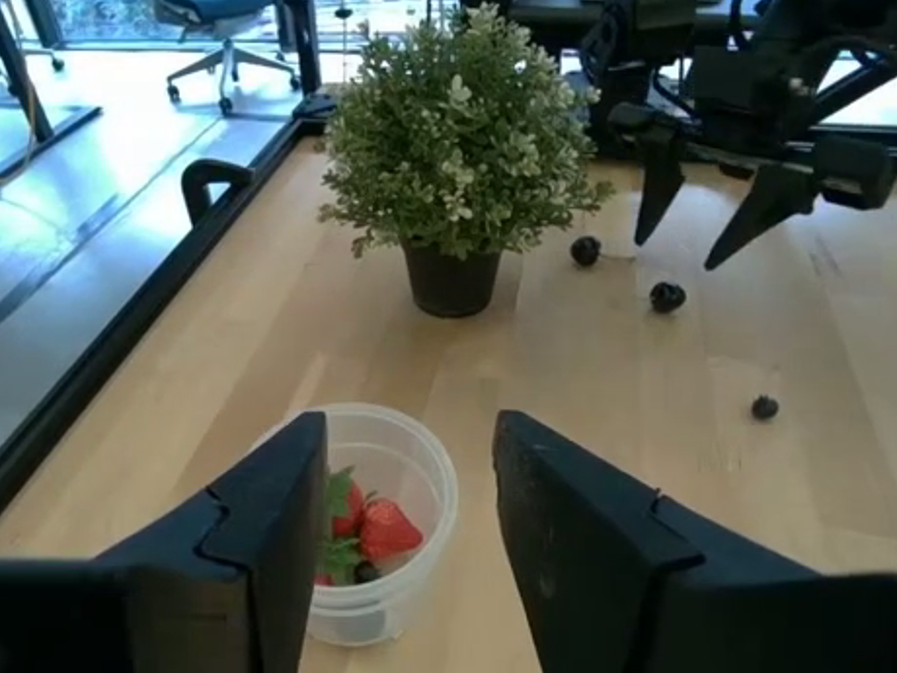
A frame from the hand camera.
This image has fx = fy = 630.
How far is the tupperware @ 383,523 beyond where the jaws currently end, along the gripper axis? In cm, please.
18.2 centimeters
How far ahead of the fingertips, in the direction they point, is the bushy potted plant @ 459,118? In cm, please.
30.1 centimeters
Tell me the up/down offset of the bushy potted plant @ 459,118 relative to the end effector's line of sight in the wrist image. In cm, please.
up: 4.6 centimeters
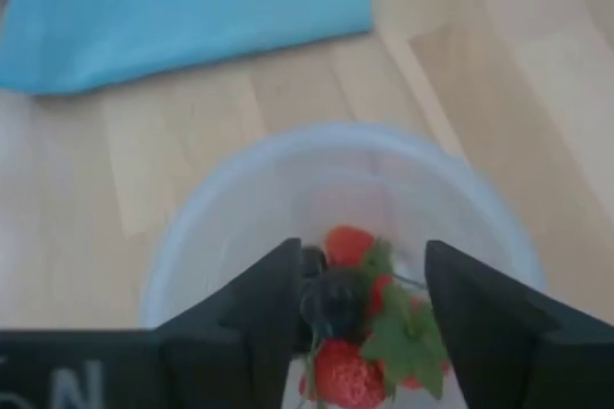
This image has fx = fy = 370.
How far is the strawberries @ 349,245 beyond where the jaws currently end, along the gripper axis? In cm, please.
4.5 centimeters
How far ahead of the fingertips, in the direction they point, is the dark berry @ 337,298? In cm, please.
2.3 centimeters
Tell me the up/down offset of the dark berry @ 337,298 relative to the end effector's line of sight in the wrist image. In cm, please.
down: 2.7 centimeters
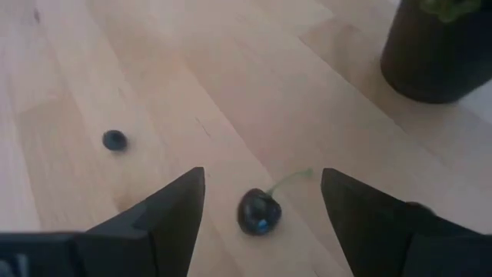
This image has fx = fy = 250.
How far is the small dark berry @ 114,138 beyond where the jaws currently end, along the gripper axis? In cm, please.
8.3 centimeters
How far ahead of the fingertips, in the direction they point, is the green stem @ 287,178? In cm, please.
5.5 centimeters
